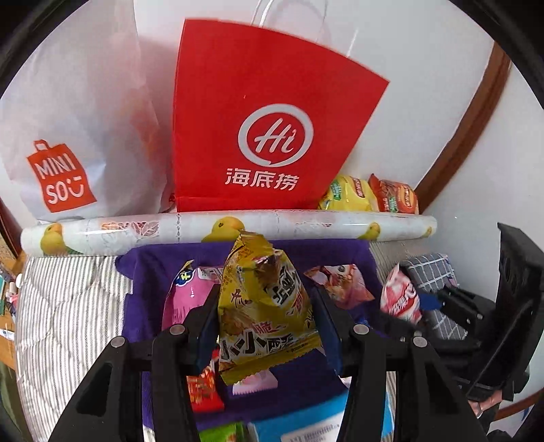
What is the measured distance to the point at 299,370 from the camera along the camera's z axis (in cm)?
21.3

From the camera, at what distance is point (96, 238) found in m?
0.188

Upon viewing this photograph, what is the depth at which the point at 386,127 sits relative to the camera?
36.0 centimetres

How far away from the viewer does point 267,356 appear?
96 mm

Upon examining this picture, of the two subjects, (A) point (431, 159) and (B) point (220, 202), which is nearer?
(B) point (220, 202)

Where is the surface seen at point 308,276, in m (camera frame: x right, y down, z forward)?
(0.056, 0.057, 0.292)

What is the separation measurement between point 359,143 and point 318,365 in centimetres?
42.0

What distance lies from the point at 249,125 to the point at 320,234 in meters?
0.180

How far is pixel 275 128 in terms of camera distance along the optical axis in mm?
202

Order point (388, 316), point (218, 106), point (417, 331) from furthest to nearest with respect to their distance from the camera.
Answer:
point (218, 106)
point (388, 316)
point (417, 331)

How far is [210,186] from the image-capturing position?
258 mm

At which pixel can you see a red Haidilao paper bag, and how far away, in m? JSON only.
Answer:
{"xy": [265, 119], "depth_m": 0.191}

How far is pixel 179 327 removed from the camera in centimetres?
7.5

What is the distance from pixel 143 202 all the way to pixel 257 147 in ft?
0.537

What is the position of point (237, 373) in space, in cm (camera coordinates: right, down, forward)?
(-1.7, 7.4, 9.5)

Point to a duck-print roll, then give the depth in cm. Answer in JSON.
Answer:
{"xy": [221, 226], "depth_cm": 23.9}

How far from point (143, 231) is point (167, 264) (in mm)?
49

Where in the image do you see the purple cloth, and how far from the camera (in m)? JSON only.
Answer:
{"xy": [153, 268], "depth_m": 0.218}

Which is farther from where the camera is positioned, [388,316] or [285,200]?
[285,200]

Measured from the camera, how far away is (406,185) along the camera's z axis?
0.478m

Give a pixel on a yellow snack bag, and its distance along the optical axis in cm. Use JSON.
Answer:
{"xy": [265, 306], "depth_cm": 8.7}

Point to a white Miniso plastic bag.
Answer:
[68, 136]
